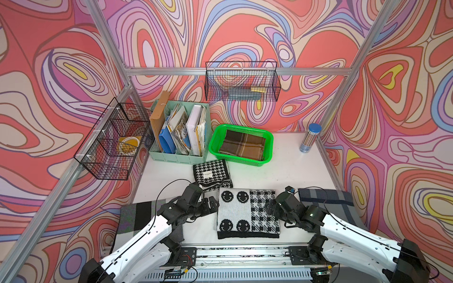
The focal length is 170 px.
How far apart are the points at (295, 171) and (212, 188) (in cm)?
50.3
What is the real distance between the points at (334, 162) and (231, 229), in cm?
78.1
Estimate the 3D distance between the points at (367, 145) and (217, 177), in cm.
75.4
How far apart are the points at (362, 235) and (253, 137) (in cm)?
74.8
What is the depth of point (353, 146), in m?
0.923
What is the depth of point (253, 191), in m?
0.903
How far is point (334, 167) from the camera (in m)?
1.093
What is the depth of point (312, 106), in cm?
111.0
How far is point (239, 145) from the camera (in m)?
1.093
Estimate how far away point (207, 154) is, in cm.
110.6
